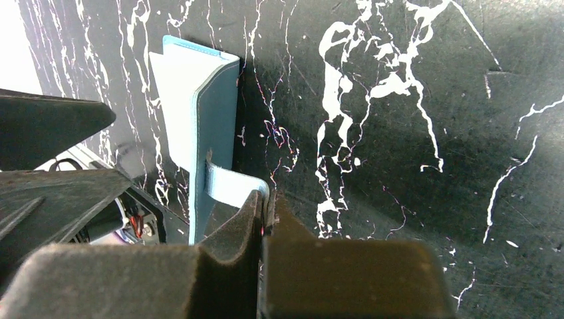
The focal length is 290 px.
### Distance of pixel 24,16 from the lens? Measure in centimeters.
44 centimeters

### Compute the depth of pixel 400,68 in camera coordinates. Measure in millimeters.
135 millimeters

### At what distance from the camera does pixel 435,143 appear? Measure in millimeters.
135 millimeters

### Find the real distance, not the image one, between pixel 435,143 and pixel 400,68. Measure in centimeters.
4 centimeters

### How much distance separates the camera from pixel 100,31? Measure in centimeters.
31 centimeters

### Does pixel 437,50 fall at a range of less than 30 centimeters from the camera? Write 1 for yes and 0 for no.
1

